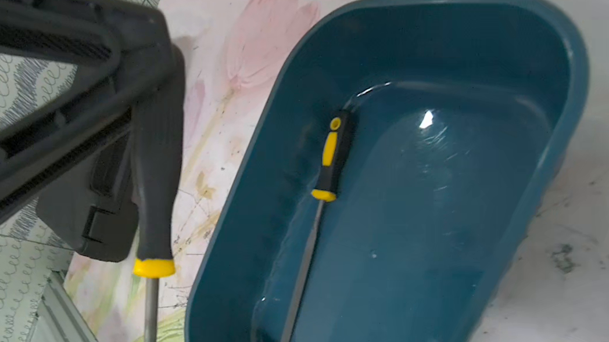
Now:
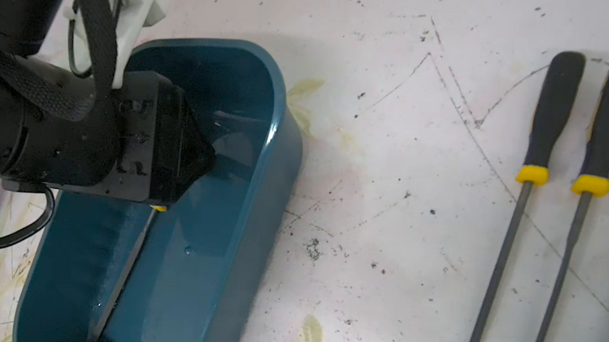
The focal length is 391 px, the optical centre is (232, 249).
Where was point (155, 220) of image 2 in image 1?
[325, 212]
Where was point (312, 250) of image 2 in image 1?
[561, 259]
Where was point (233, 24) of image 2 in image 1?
out of view
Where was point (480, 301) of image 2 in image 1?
out of view
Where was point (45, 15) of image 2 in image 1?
moved
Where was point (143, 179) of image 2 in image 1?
moved
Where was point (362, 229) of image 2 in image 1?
out of view
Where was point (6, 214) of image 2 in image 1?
hidden
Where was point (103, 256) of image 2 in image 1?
[267, 250]
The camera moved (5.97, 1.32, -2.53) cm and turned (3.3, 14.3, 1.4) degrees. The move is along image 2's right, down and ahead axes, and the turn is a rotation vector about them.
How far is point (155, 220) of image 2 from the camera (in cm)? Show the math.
In image 1: (325, 212)
Lens distortion: small
Without the rotation = (325, 212) rotated by (-3.3, -14.3, -1.4) degrees = (225, 234)
Shift in x = 225 - 155 = 70 px
Pixels from centre = 225 - 232 = -7 px
Depth = (focal length * move right - pixels from centre * move ahead) / shift = (391 * 5.97 - (-7) * (-2.53)) / 70 = (2334.27 - 17.71) / 70 = 2316.56 / 70 = 33.1 cm
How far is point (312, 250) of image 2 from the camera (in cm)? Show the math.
In image 1: (561, 259)
Lens distortion: small
Without the rotation = (561, 259) rotated by (-3.3, -14.3, -1.4) degrees = (422, 273)
Shift in x = 422 - 312 = 110 px
Pixels from centre = 422 - 232 = 190 px
Depth = (focal length * move right - pixels from centre * move ahead) / shift = (391 * 5.97 - 190 * (-2.53)) / 110 = (2334.27 - (-480.7)) / 110 = 2814.97 / 110 = 25.6 cm
